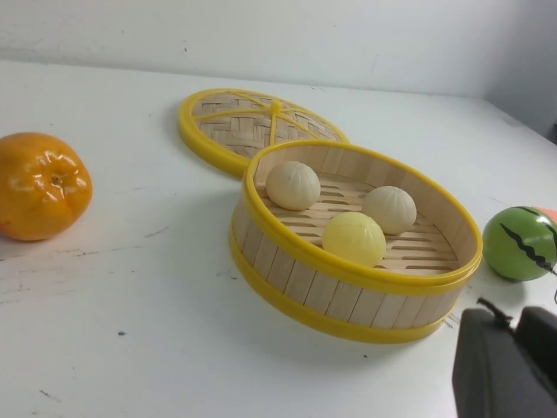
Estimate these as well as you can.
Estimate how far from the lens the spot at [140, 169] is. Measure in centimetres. About 53.2 centimetres.
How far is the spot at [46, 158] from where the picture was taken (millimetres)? About 385 millimetres.
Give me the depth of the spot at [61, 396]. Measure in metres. About 0.311 metres.
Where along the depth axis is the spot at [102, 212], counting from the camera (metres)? About 0.460 metres.
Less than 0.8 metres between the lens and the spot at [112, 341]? Yes.
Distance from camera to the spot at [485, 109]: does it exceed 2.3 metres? No.
